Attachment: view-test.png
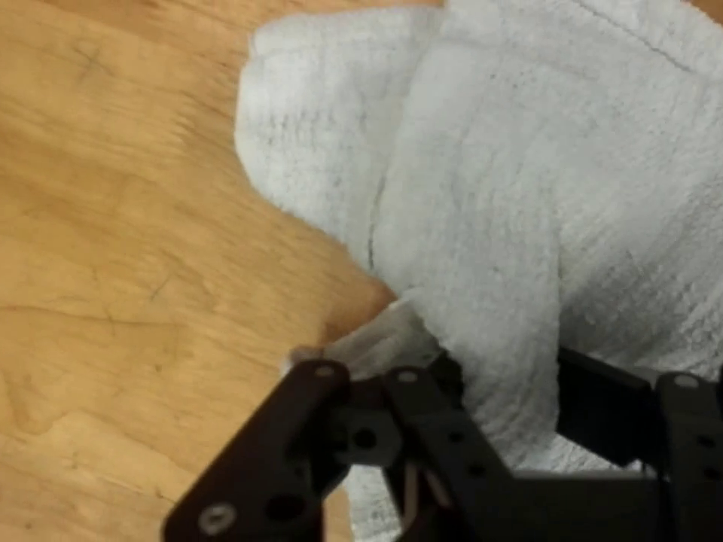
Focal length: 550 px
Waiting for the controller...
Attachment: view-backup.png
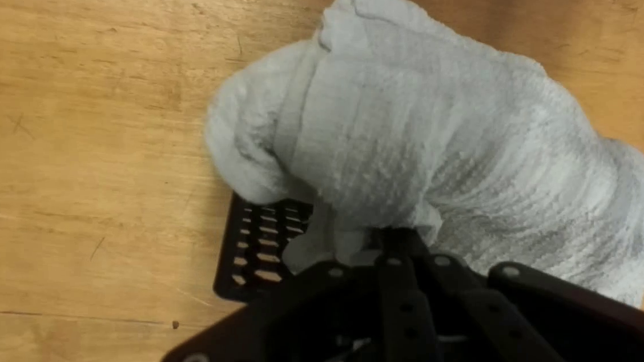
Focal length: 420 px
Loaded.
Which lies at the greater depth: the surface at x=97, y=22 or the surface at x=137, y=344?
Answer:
The surface at x=137, y=344.
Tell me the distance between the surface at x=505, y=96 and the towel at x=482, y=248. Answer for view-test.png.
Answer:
Approximately 4.2 centimeters.
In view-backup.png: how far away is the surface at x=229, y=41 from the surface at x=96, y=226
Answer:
Approximately 14.9 centimeters.
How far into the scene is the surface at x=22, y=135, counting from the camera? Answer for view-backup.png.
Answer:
Approximately 25.8 centimeters.
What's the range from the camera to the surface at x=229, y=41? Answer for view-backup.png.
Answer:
Approximately 26.3 centimeters.
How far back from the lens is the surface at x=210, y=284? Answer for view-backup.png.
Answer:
Approximately 29.4 centimeters.
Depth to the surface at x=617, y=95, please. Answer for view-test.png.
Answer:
Approximately 14.8 centimeters.
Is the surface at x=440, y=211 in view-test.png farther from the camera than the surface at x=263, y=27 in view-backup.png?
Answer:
No.
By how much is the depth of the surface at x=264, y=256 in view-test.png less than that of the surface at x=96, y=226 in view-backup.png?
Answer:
9.0 centimeters.
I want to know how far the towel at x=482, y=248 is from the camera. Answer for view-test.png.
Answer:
Approximately 14.9 centimeters.
